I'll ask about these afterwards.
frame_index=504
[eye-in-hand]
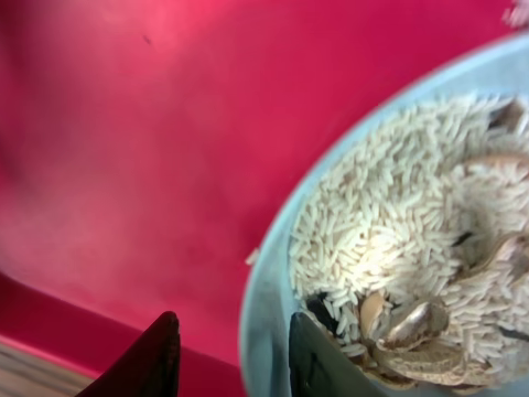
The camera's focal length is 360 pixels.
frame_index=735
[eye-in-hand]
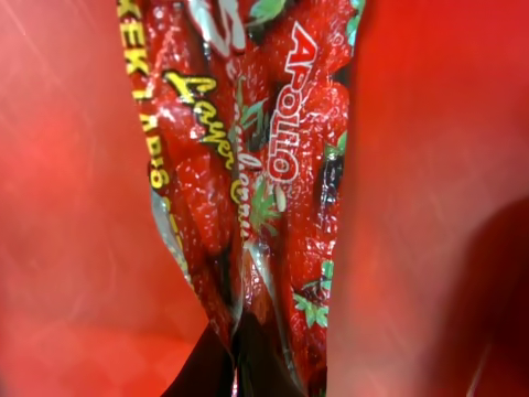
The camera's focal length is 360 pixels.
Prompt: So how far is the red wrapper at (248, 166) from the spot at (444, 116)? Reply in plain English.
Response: From the red wrapper at (248, 166) to the spot at (444, 116) it is 0.050 m.

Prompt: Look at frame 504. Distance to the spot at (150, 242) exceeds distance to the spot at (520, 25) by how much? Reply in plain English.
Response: The distance from the camera to the spot at (150, 242) minus the distance to the spot at (520, 25) comes out to 0.023 m.

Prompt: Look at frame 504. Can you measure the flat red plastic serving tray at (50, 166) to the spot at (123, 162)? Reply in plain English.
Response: In the real scene, the flat red plastic serving tray at (50, 166) and the spot at (123, 162) are separated by 0.025 m, point to point.

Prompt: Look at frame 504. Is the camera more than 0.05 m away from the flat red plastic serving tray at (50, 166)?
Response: yes

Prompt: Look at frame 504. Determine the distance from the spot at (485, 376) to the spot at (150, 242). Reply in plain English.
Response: The 3D distance between the spot at (485, 376) and the spot at (150, 242) comes to 0.110 m.

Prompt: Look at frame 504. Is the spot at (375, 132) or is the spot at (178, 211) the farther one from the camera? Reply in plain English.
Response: For the spot at (375, 132) versus the spot at (178, 211), the deeper object is the spot at (178, 211).

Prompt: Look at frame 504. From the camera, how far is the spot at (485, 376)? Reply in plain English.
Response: The spot at (485, 376) lies at roughly 0.110 m from the camera.

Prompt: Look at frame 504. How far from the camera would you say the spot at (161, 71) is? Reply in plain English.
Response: The depth at the spot at (161, 71) is 0.101 m.

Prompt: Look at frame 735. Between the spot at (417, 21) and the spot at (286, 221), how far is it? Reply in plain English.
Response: The real-world distance between the spot at (286, 221) and the spot at (417, 21) is approximately 0.056 m.

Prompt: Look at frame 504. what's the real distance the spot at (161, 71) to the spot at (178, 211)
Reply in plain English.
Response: The spot at (161, 71) and the spot at (178, 211) sit about 0.043 m from each other.

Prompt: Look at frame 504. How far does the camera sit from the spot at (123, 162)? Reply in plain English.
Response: The distance from the camera to the spot at (123, 162) is 0.110 m.

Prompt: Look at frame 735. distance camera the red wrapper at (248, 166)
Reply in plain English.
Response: The z-distance from the camera to the red wrapper at (248, 166) is 0.084 m.

